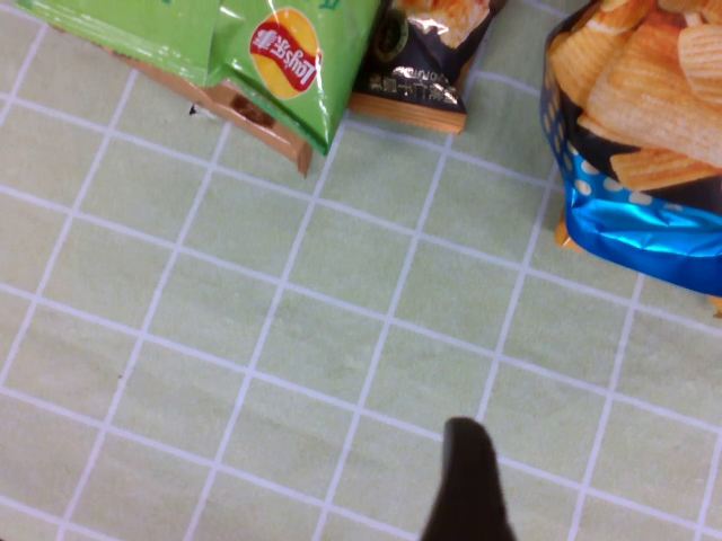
Q1. Camera distance of the spot at (275, 96) in centimetres?
A1. Approximately 27.0 centimetres.

Q2. The spot at (234, 325) and the spot at (124, 126): distance in centimetres?
A2. Approximately 10.4 centimetres.

Q3. Work out which of the blue chip bag @ (643, 124) and the spot at (379, 121) is closer to the camera.
A3. The blue chip bag @ (643, 124).

Q4. Estimate the distance between the camera and the spot at (487, 504). I need it in centimetres.
A4. Approximately 8.8 centimetres.

Q5. Note to self: check how much farther the spot at (124, 126) is from the camera than the spot at (693, 269). I need it in centimetres.
A5. Approximately 4.4 centimetres.

Q6. Determine the distance from the spot at (438, 431) to the blue chip bag @ (643, 124). I need it in centimetres.
A6. Approximately 14.1 centimetres.

Q7. What depth does the camera see the spot at (234, 325) at in centimetres?
A7. Approximately 29.3 centimetres.

